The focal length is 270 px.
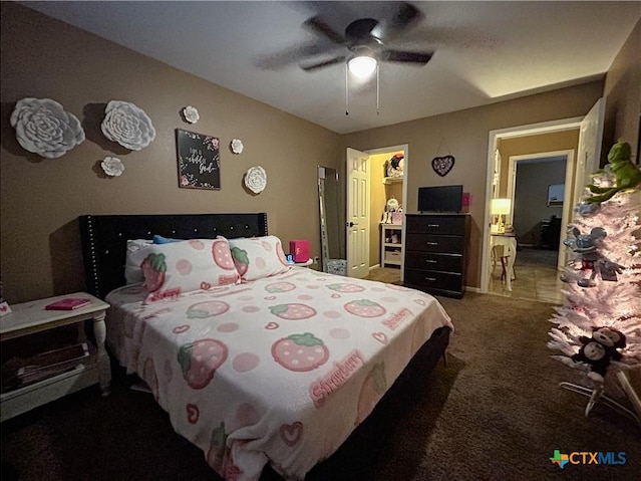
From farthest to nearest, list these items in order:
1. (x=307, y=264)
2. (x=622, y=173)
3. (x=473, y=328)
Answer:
(x=307, y=264) → (x=473, y=328) → (x=622, y=173)

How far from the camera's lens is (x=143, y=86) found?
229cm

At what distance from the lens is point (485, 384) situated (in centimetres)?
183

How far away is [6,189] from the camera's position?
1701 mm

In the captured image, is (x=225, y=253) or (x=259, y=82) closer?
(x=225, y=253)

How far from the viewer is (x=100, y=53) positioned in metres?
2.05

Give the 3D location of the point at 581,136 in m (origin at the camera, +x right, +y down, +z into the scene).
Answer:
(2.86, -1.14, 2.95)

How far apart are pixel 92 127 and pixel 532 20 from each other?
330 cm

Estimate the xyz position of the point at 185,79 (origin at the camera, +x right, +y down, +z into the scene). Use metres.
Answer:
(-1.29, -1.53, 2.55)

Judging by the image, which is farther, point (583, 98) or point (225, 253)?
point (583, 98)

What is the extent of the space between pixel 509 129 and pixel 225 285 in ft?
12.4

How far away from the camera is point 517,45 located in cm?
219

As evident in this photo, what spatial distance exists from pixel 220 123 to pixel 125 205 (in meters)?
1.27

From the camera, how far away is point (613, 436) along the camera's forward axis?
141 cm

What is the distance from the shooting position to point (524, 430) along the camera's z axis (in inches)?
57.1

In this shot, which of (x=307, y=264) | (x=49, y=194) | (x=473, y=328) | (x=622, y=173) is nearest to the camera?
(x=622, y=173)

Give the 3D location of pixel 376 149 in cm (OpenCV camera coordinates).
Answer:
(92, -150, 442)

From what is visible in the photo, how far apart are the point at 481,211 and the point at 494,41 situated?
2.09 metres

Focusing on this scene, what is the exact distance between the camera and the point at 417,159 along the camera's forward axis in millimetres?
4051

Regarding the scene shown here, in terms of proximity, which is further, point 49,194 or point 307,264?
point 307,264

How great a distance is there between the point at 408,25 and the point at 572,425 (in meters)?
2.71

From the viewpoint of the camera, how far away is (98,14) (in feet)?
5.95

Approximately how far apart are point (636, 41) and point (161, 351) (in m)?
3.66
